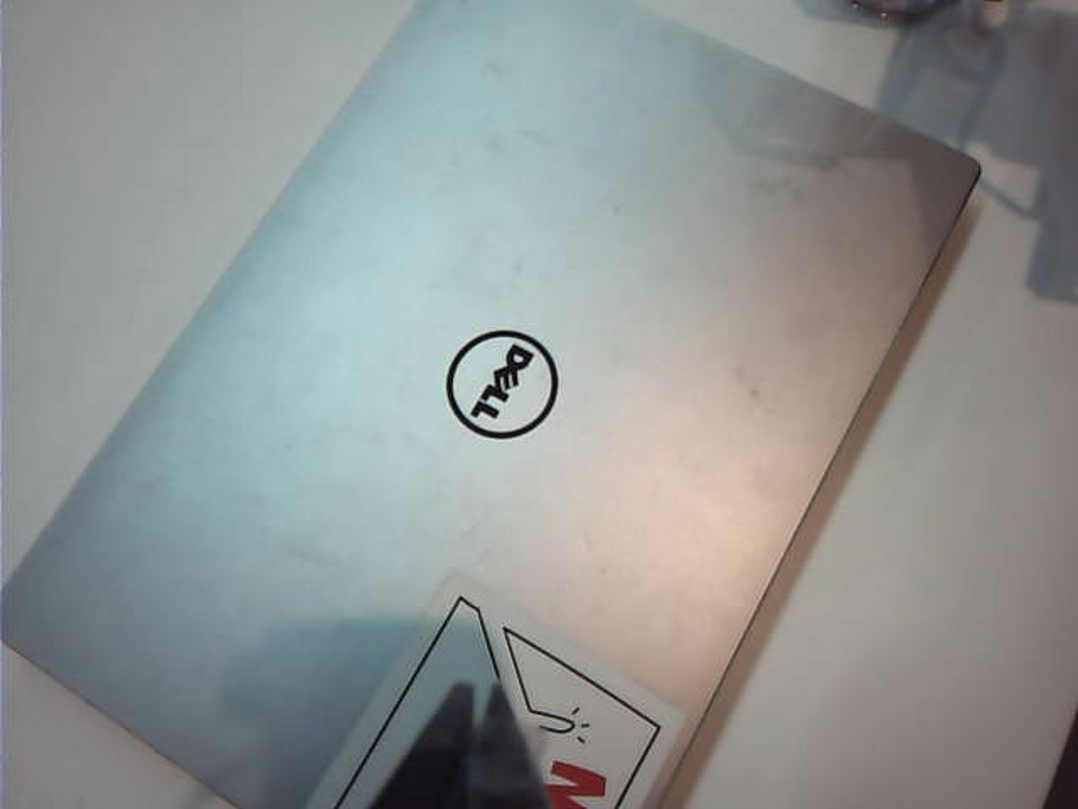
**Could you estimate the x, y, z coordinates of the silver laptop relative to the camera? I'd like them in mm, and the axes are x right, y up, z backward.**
(-3, 22, -276)

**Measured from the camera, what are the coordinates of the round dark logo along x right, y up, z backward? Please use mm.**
(-18, 11, -274)

